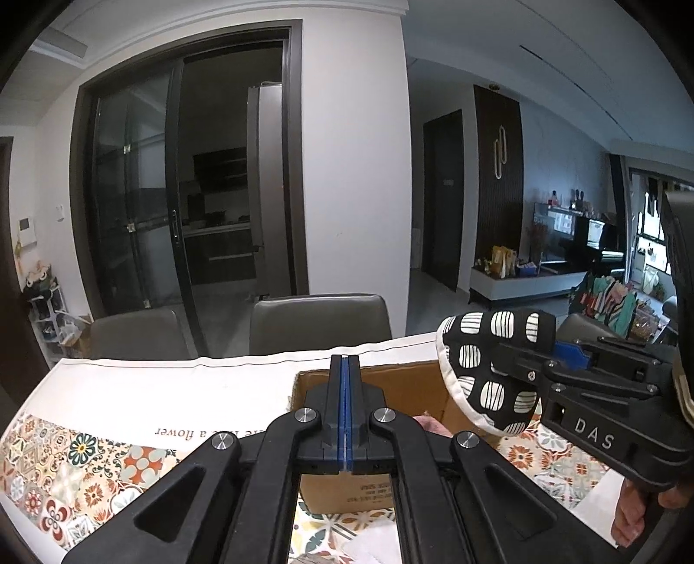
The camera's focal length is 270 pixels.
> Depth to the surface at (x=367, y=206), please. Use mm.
1333 millimeters
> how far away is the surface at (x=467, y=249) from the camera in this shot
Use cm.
254.1 centimeters
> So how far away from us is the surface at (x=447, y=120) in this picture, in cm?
238.7 centimeters
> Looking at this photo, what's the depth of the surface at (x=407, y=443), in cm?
6.5 centimeters
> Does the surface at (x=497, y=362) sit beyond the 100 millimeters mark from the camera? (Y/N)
Y
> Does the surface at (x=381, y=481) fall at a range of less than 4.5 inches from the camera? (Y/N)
N
